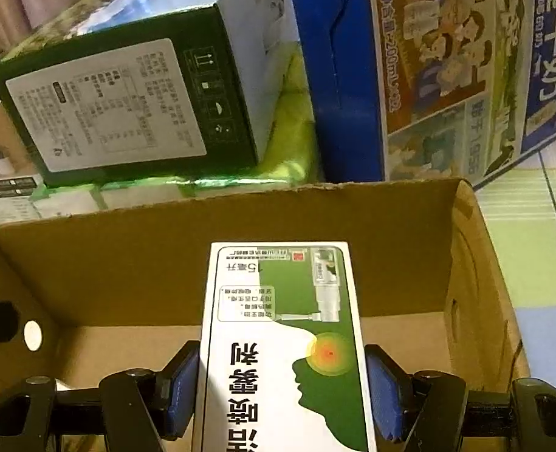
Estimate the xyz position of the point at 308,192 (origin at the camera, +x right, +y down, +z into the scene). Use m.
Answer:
(0.017, -0.018, 0.249)

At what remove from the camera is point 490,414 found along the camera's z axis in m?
0.08

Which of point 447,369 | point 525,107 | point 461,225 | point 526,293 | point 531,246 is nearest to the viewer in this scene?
point 461,225

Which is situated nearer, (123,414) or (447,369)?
(123,414)

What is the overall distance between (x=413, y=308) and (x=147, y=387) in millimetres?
258

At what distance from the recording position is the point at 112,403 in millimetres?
80

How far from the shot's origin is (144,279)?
0.31 metres

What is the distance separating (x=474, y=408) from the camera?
83 mm

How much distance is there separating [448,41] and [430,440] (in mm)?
297

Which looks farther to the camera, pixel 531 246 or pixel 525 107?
pixel 525 107

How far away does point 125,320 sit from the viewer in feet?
1.16

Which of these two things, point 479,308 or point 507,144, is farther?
point 507,144

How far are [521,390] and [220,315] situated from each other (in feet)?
0.30

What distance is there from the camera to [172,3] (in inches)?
10.39

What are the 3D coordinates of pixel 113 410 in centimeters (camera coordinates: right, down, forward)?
(-3.1, 3.5, 7.7)

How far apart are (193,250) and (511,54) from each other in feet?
0.99

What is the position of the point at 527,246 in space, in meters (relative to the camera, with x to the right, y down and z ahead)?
(0.214, 0.016, 0.350)

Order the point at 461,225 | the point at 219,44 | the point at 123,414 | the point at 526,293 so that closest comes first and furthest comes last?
the point at 123,414, the point at 461,225, the point at 219,44, the point at 526,293

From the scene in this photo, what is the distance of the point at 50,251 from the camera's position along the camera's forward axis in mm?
296

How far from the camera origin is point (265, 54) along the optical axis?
34.3cm

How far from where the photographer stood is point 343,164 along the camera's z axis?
0.37 metres

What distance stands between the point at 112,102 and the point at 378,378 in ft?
0.88

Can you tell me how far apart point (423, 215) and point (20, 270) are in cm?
29.5
